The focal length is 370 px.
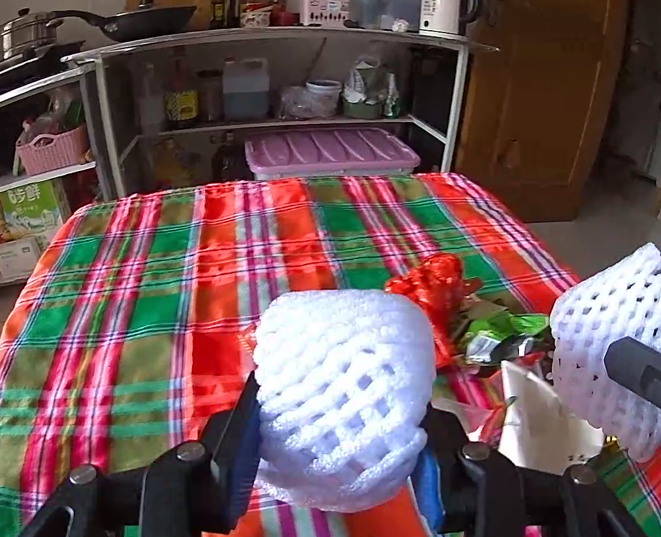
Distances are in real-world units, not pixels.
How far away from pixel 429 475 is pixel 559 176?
5.494ft

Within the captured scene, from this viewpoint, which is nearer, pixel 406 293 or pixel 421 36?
pixel 406 293

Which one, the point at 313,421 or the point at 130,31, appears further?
the point at 130,31

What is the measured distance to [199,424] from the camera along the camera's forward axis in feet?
0.663

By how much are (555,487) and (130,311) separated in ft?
1.005

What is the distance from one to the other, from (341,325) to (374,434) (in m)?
0.030

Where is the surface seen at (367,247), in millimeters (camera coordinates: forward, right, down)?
(368, 37, -21)

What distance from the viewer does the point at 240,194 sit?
43.2cm

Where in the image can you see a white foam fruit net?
(337, 388)

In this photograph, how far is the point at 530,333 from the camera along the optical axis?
8.60 inches

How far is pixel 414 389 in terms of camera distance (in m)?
0.090

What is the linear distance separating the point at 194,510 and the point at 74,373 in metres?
0.230

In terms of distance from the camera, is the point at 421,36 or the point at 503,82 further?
the point at 503,82

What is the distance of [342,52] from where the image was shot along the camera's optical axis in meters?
1.210

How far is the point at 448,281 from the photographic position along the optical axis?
0.251 m

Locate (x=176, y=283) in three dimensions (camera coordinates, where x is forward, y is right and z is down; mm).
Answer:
(308, -135, 12)

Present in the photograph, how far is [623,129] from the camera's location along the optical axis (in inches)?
88.80

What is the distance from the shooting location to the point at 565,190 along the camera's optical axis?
55.73 inches
